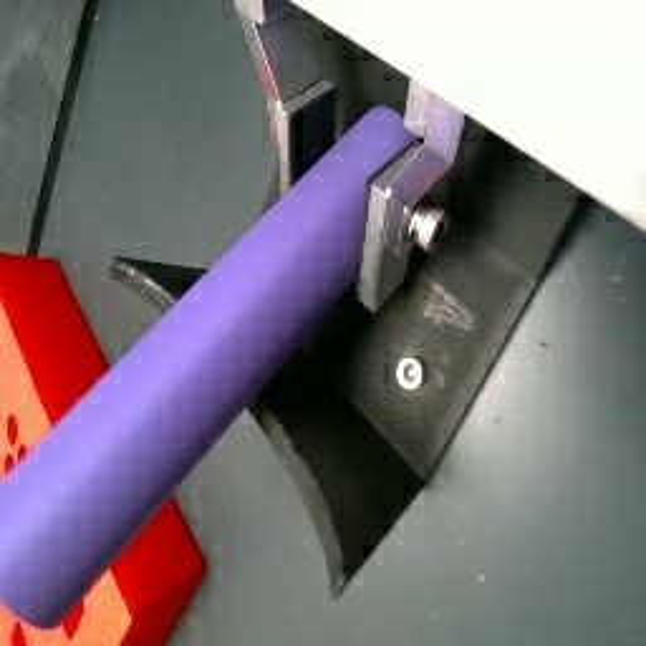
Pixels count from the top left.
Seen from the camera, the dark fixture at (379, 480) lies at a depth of 5.5 in.
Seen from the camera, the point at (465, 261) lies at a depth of 5.8 in.
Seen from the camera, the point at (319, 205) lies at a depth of 5.5 in.
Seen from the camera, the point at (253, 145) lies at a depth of 8.3 in.
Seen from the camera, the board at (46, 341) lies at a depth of 10.3 in.
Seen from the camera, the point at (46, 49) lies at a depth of 11.2 in.
